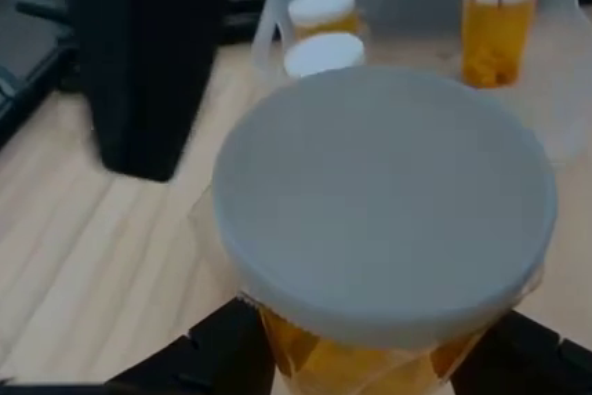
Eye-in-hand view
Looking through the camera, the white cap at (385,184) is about 63 mm away.
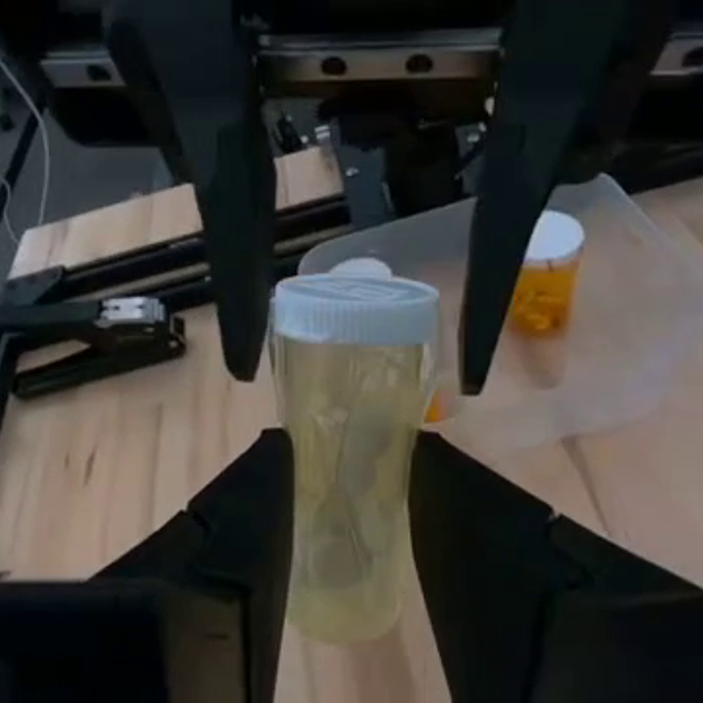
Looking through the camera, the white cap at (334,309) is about 106 mm away.
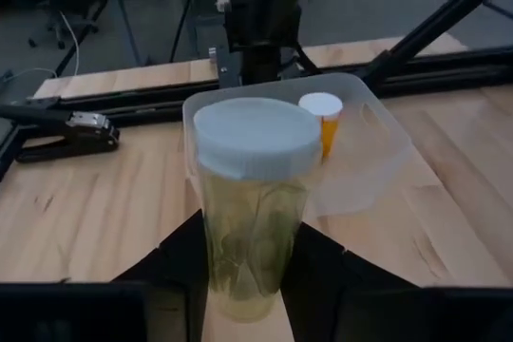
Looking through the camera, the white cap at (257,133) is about 64 mm away.
